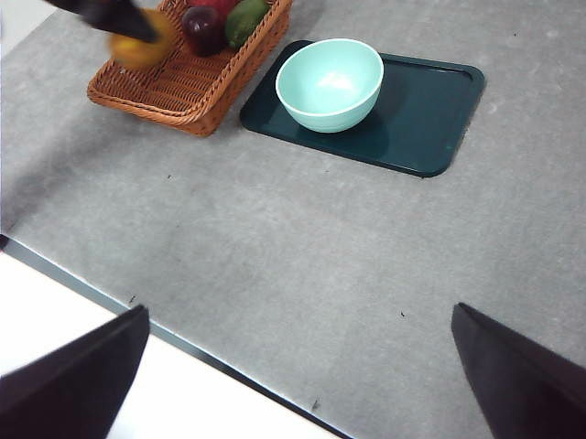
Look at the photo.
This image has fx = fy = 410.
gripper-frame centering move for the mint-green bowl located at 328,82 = Right 3cm, then up 4cm.
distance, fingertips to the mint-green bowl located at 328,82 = 43cm.
